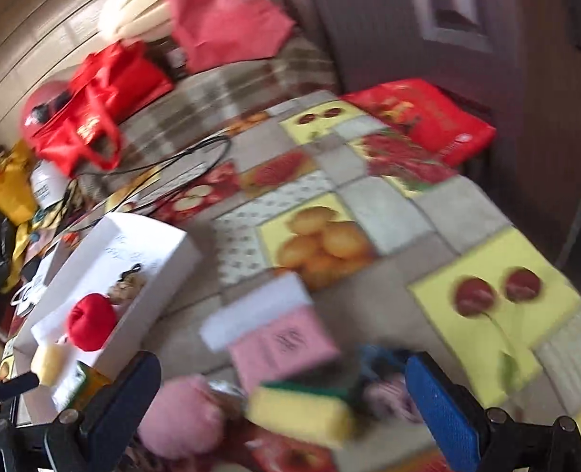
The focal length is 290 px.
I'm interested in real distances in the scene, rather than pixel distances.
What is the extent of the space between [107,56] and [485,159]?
914mm

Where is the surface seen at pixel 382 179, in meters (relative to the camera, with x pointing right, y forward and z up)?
(0.105, 0.324, 0.066)

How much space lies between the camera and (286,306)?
0.21 metres

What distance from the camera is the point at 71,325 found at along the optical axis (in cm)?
25.4

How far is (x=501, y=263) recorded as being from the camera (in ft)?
0.67

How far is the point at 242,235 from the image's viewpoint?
341 millimetres

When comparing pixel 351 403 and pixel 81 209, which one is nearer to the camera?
pixel 351 403

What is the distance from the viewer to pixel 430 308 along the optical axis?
0.674 ft

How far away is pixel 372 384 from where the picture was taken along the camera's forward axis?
16.2cm

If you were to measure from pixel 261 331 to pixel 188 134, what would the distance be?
631 millimetres

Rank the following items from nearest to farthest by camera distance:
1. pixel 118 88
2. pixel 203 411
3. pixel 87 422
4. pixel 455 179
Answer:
pixel 87 422 < pixel 203 411 < pixel 455 179 < pixel 118 88

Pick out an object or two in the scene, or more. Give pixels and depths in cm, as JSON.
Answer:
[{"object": "yellow-green sponge", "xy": [300, 415], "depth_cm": 14.2}, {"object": "pink puff", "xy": [181, 417], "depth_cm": 16.4}]

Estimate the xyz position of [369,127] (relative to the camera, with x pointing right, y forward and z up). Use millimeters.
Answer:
(119, 415, 167)

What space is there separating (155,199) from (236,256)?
0.28 m

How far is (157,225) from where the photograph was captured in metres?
0.34

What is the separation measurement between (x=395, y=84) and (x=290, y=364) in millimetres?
728

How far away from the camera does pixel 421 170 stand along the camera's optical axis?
30.9 centimetres

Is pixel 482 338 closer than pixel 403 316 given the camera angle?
Yes
